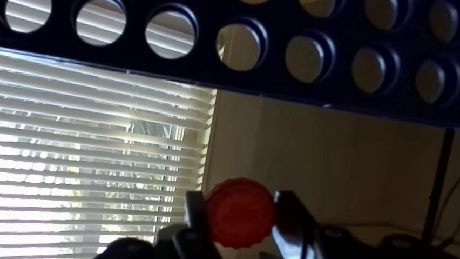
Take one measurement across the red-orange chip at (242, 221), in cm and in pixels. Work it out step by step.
Physical size ≈ 2.7 cm
Endpoints: (237, 178), (245, 247)
Apparent size = √((245 − 237)² + (247 − 178)²) = 69 px
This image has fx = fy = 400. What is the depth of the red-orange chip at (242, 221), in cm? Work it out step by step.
Depth = focal length × physical size ÷ apparent size = 400 × 2.7 ÷ 69 = 15.7 cm
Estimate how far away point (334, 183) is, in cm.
103.5
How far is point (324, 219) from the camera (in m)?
1.042
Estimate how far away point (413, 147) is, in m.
1.105
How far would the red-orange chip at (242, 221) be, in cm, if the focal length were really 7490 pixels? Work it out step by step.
Depth = focal length × physical size ÷ apparent size = 7490 × 2.7 ÷ 69 = 293.1 cm
